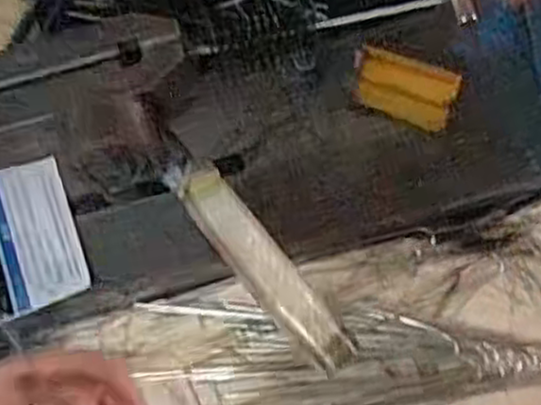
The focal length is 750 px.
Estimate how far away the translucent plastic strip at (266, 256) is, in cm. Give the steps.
Opposite edges: (187, 174), (342, 366)
Real size ≈ 9.0 cm
Apparent size = sqrt((342 - 187)^2 + (366 - 174)^2) = 247 px
Distance = focal length * real size / apparent size = 750 * 9.0 / 247 = 27.3 cm
